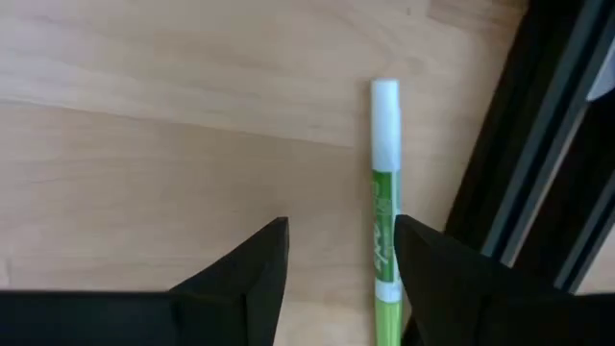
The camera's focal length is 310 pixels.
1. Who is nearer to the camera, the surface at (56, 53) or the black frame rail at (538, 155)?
Closer: the surface at (56, 53)
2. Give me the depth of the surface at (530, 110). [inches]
Looks like 5 inches.
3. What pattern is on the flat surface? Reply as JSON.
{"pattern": "wood grain"}
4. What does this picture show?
It shows a gripper above a light wooden surface with a green and white marker-like object on it.
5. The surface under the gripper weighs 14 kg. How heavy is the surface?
The surface weighs 14 kg.
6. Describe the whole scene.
A green and white marker-like object lies on a light wooden surface. Two dark gripper fingers reach in from the bottom edge. Black rail-like parts run along the right side.
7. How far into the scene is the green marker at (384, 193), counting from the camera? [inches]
That's 5 inches.
